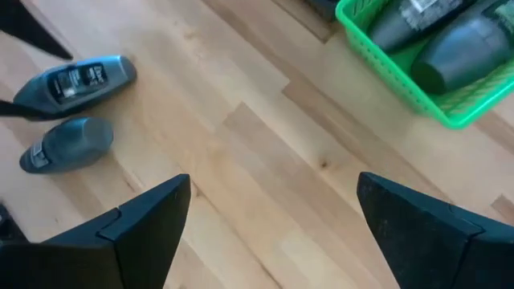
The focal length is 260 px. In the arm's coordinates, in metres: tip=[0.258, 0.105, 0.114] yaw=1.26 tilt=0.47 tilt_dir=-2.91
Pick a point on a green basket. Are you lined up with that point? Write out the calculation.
Green basket: at (418, 89)
Spot straight below the gripper: (304, 170)
Gap right in the image ≈ 0.074 m
Gap up in the image ≈ 0.055 m
Image right, in the arm's axes = (cos(yaw), sin(yaw)) = (cos(1.26), sin(1.26)) = (0.306, 0.952)
Image up, in the arm's axes = (-sin(yaw), cos(yaw)) = (-0.952, 0.306)
Move = gap right × image right + gap up × image up = 0.074 × (0.306, 0.952) + 0.055 × (-0.952, 0.306) = (-0.030, 0.087) m
New position = tip + move = (0.258, 0.105) + (-0.030, 0.087) = (0.228, 0.192) m
Distance to move = √((-0.030)² + 0.087²) = 0.092 m
Lined up (within 0.02 m)? 0.092 ≥ 0.02, so no
